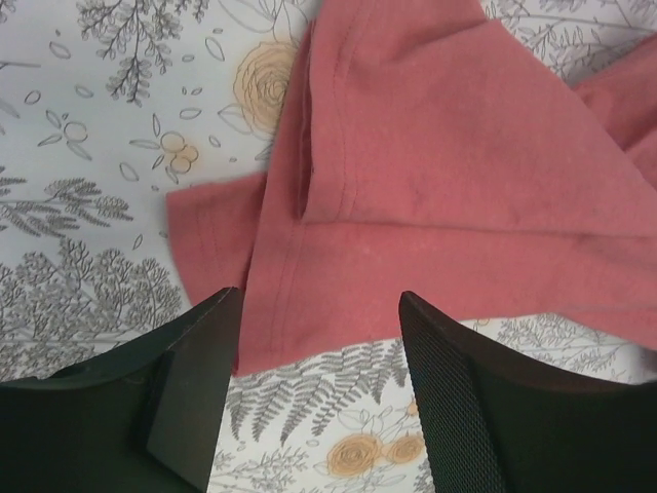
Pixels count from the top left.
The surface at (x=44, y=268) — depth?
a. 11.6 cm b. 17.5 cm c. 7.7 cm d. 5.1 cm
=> b.
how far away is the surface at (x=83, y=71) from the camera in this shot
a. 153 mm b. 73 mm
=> a.
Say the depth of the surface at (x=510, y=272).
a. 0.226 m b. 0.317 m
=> a.
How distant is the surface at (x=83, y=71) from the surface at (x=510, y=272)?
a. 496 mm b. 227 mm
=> b.
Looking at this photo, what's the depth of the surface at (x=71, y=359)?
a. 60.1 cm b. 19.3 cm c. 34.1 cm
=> b.
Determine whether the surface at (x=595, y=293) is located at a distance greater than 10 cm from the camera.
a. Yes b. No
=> a.
